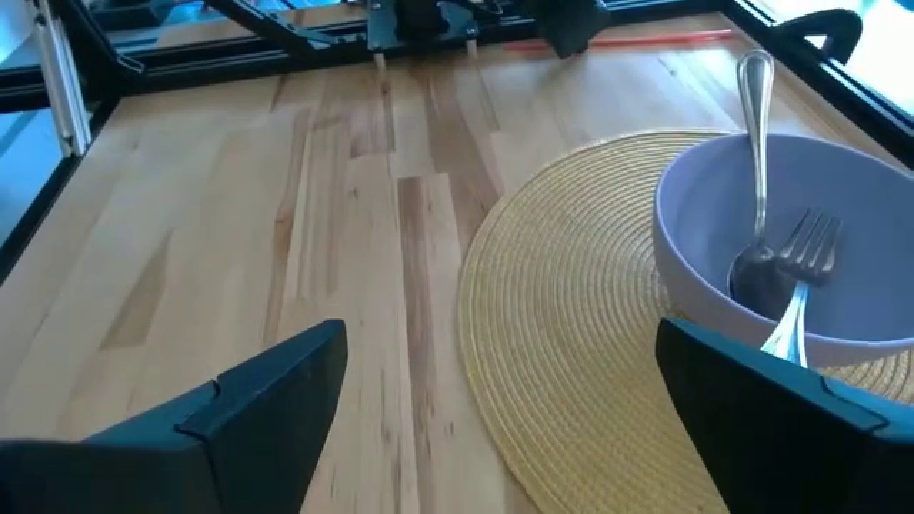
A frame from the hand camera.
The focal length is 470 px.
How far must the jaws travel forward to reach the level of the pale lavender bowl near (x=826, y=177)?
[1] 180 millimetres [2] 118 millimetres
1
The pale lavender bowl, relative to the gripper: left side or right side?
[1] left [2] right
2
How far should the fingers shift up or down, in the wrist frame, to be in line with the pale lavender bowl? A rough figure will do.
4 millimetres up.
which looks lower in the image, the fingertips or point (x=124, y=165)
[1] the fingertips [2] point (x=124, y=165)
1
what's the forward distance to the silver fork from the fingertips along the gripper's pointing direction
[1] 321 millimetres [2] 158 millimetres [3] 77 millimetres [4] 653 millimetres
2
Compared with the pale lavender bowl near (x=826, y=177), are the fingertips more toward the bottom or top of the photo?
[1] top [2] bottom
2
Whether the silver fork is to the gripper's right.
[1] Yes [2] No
1
